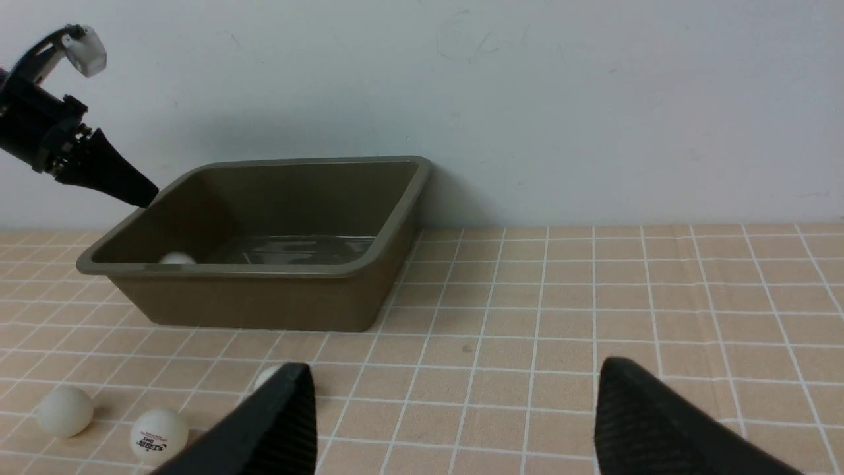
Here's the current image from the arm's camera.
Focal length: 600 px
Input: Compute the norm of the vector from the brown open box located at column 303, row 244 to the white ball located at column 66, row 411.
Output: About 11.8 inches apart.
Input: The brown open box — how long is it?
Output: Around 12.4 inches long.
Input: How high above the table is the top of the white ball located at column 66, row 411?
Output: It reaches 1.3 inches.
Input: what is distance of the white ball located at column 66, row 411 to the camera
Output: About 19.2 inches.
